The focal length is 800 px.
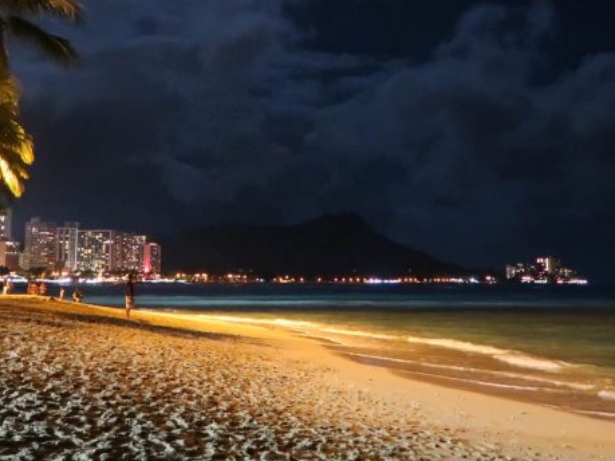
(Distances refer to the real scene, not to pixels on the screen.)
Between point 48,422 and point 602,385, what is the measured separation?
1546cm

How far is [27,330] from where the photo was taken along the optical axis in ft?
56.9

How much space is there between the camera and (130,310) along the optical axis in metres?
39.2

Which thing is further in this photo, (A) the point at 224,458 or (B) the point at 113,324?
(B) the point at 113,324

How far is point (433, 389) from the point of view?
15945 mm

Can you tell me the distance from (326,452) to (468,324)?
4216cm

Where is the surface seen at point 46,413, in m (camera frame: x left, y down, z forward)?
(2.81, 1.95, 8.85)

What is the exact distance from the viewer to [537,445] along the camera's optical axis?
421 inches

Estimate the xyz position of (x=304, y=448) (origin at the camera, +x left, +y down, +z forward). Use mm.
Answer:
(28, 2281, 8718)

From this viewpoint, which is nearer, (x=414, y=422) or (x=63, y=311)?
(x=414, y=422)

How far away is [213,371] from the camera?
14120 millimetres

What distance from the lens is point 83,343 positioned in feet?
52.4

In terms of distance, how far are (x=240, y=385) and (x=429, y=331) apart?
3129 centimetres

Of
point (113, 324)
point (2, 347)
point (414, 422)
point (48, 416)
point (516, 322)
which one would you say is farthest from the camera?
point (516, 322)

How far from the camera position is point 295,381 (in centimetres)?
1457

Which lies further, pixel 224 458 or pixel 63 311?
pixel 63 311

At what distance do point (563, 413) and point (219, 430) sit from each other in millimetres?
7686

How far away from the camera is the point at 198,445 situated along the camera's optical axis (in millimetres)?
8213

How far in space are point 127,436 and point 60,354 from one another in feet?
19.6

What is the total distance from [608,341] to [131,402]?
32124 millimetres

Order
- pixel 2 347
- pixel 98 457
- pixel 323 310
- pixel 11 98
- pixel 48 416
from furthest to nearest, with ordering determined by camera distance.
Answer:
1. pixel 323 310
2. pixel 11 98
3. pixel 2 347
4. pixel 48 416
5. pixel 98 457

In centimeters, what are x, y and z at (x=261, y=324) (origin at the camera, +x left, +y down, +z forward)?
(232, 473, 4143)

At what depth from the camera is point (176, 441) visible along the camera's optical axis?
825 cm
